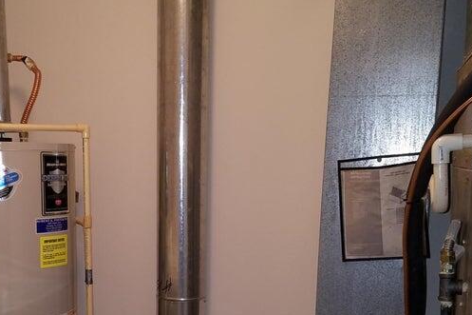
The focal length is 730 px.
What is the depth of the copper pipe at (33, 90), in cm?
254.3
